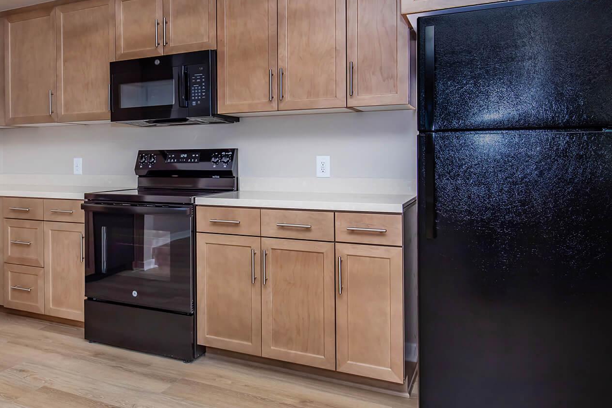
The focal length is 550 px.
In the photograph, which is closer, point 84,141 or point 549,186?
point 549,186

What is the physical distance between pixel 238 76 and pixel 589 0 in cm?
162

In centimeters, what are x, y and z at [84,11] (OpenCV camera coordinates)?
(-144, -125, 330)

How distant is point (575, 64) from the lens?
2132mm

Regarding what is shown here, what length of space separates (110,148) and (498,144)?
8.51 feet

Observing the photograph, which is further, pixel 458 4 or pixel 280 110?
pixel 280 110

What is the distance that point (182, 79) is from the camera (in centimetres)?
305

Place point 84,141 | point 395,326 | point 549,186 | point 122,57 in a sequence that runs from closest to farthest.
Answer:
point 549,186 → point 395,326 → point 122,57 → point 84,141

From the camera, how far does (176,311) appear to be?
9.69 feet

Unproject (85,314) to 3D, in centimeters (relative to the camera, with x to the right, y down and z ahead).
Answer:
(-129, 65, 313)

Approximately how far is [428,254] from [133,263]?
159cm

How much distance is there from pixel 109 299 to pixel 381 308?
1520mm

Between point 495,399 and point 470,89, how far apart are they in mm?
1174

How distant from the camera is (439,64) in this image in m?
2.26

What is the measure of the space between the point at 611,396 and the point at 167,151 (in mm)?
2479

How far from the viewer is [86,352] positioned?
9.85ft

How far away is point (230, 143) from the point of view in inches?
134

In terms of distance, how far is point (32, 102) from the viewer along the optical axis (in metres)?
3.52

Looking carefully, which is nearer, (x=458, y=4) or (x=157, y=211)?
(x=458, y=4)

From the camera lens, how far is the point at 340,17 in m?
2.77

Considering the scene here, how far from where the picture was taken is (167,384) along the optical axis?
266 centimetres

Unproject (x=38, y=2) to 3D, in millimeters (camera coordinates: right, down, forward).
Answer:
(-1844, -1388, 3425)

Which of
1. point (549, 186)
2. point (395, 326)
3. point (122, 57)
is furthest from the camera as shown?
point (122, 57)
